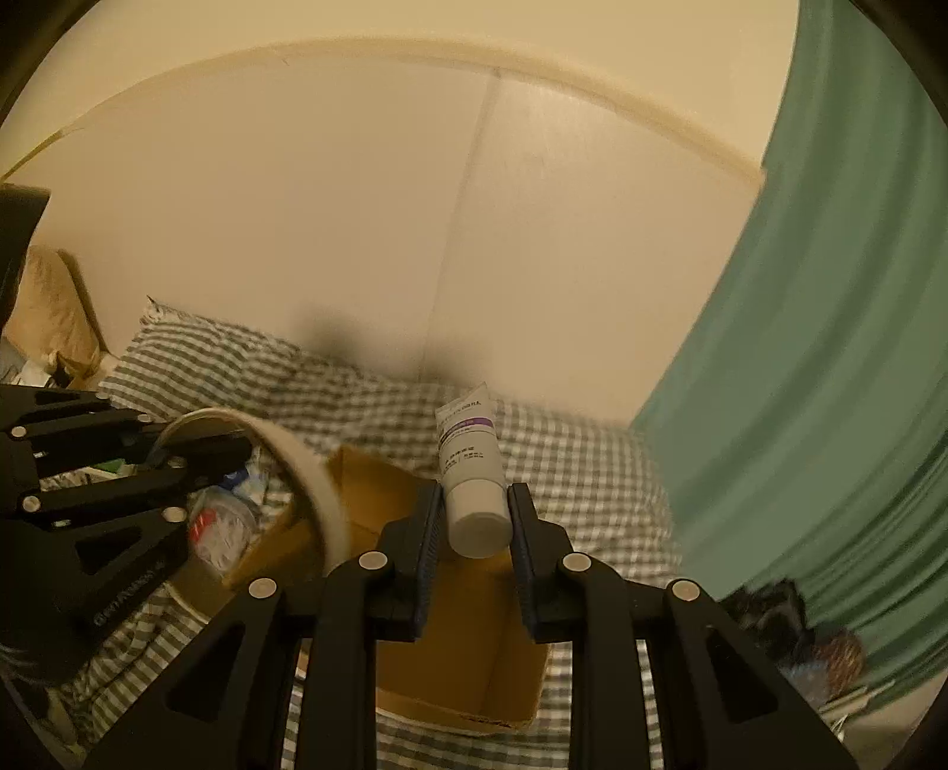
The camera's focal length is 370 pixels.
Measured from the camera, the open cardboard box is 28.5 cm away.
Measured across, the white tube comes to 2.4 cm.
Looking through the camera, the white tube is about 12.8 cm away.
